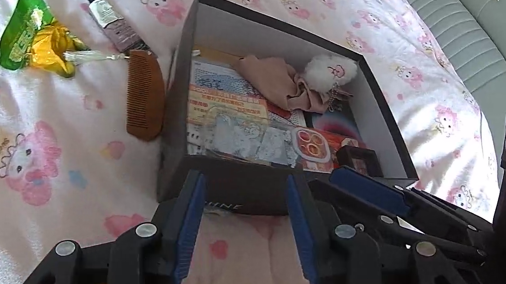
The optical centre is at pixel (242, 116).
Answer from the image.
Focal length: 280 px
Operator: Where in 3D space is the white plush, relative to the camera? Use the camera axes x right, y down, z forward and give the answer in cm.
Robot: [12.5, -5.4, 38.5]
